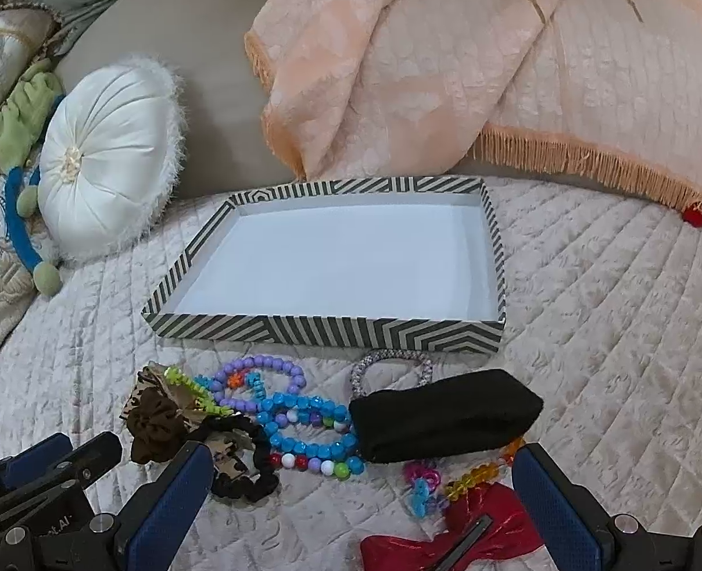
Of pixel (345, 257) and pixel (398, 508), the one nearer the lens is pixel (398, 508).
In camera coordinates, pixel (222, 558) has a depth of 16.6 cm.
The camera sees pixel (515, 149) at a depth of 42.0 cm.
